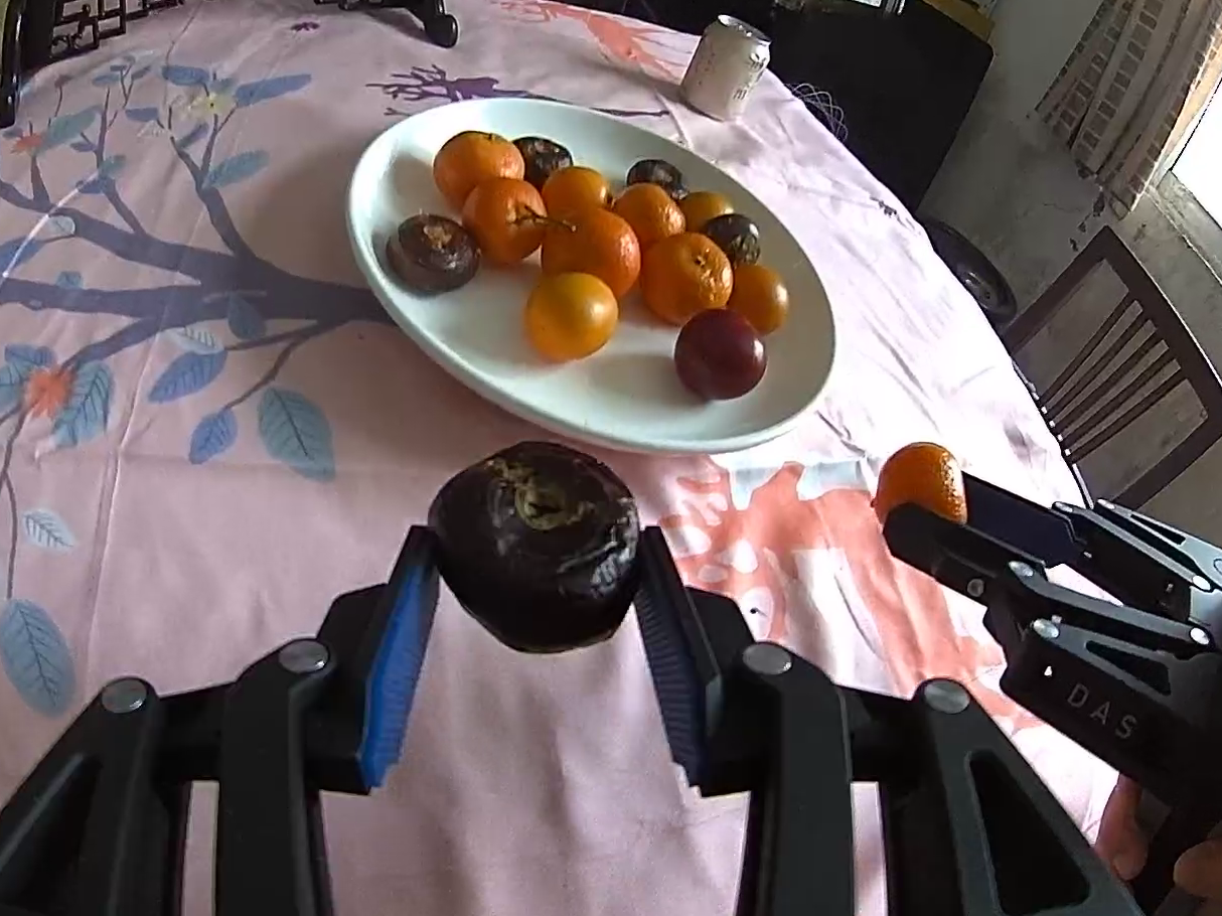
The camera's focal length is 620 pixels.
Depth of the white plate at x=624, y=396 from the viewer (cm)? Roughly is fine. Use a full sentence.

From where the picture was taken, the white plate at x=624, y=396 is about 26 cm away.

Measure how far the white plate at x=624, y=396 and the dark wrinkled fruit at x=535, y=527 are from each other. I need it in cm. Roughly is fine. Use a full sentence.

The real-world distance between the white plate at x=624, y=396 and the dark wrinkled fruit at x=535, y=527 is approximately 16 cm.

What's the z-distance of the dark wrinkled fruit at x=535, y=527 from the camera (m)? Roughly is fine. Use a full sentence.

Along the camera's viewing axis, the dark wrinkled fruit at x=535, y=527 is 0.11 m out.

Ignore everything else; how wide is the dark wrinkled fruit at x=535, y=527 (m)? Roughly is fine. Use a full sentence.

Measured across, the dark wrinkled fruit at x=535, y=527 comes to 0.04 m.

